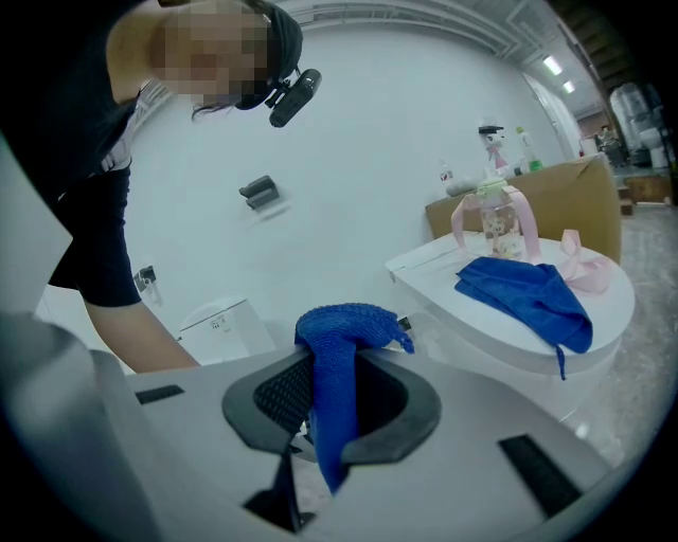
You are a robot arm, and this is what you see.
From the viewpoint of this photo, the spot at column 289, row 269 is 85 cm away.
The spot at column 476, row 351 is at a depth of 20 cm.
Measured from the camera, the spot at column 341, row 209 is 82 cm away.
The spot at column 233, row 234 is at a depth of 81 cm.
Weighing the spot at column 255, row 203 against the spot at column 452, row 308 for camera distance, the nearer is the spot at column 452, row 308.
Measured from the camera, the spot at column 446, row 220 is 68 cm away.
